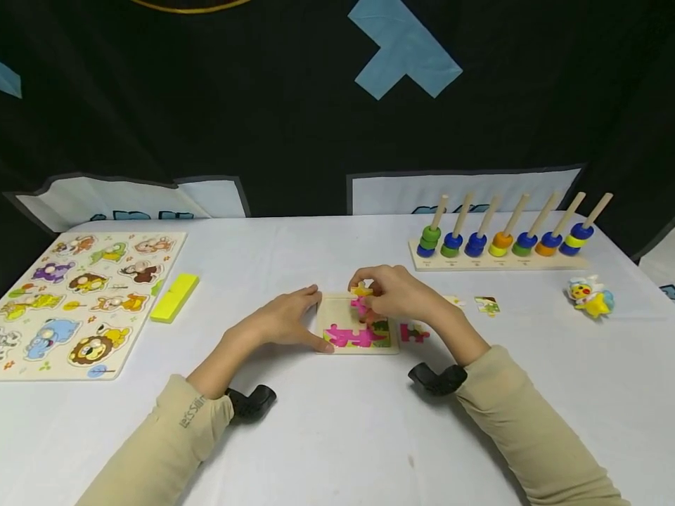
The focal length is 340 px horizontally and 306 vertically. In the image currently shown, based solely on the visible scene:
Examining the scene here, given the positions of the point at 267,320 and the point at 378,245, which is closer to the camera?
the point at 267,320

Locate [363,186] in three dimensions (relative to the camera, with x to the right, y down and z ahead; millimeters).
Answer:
(48, -134, 617)

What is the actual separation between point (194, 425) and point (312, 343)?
0.526 ft

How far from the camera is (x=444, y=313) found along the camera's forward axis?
0.360 m

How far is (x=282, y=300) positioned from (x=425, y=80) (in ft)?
1.248

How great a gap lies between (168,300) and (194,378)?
0.200 m

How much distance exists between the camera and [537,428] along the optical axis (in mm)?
298

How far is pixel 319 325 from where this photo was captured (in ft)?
1.569

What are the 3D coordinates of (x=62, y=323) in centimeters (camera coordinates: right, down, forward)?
(-37.8, 10.9, 47.2)

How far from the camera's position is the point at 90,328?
18.39 inches

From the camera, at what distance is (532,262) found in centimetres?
56.8

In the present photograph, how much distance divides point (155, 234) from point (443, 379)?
1.770 feet

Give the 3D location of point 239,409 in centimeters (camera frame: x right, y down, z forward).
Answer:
(-10.1, 18.1, 35.5)

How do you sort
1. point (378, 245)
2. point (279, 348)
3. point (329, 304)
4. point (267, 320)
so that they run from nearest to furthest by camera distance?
point (267, 320)
point (279, 348)
point (329, 304)
point (378, 245)

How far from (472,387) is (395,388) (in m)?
0.111

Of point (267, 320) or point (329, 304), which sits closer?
point (267, 320)

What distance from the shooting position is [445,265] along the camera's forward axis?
0.564 m

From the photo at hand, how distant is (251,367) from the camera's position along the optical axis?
1.414ft

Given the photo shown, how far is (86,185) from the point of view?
595 mm

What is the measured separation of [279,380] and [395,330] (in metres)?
0.169

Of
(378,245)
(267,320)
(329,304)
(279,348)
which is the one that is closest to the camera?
(267,320)

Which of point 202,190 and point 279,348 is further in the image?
point 202,190

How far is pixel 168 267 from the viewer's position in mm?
554
